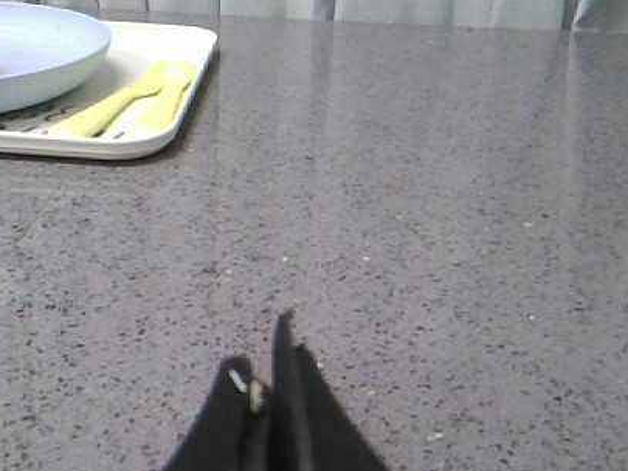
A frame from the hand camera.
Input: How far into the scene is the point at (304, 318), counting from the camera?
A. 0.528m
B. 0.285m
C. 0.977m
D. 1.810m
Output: B.
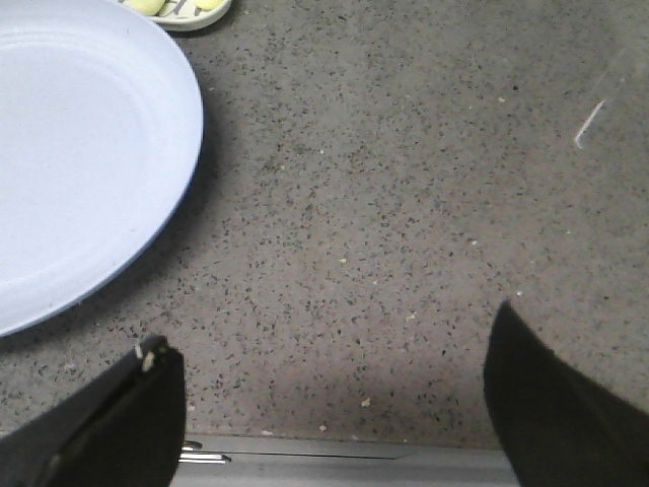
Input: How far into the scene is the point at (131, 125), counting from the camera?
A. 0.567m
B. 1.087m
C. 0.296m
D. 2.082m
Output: C.
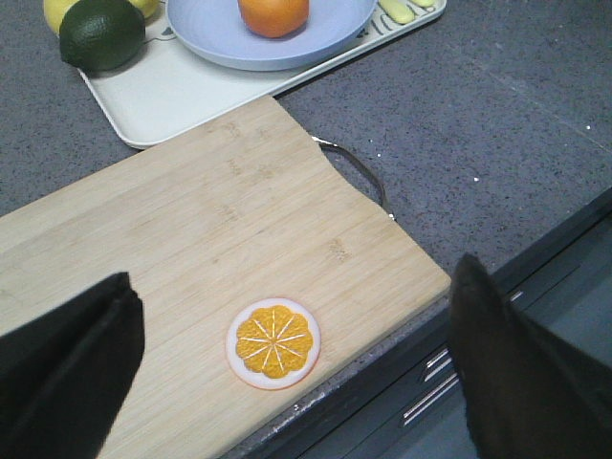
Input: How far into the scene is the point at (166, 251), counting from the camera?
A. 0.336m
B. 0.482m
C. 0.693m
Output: A.
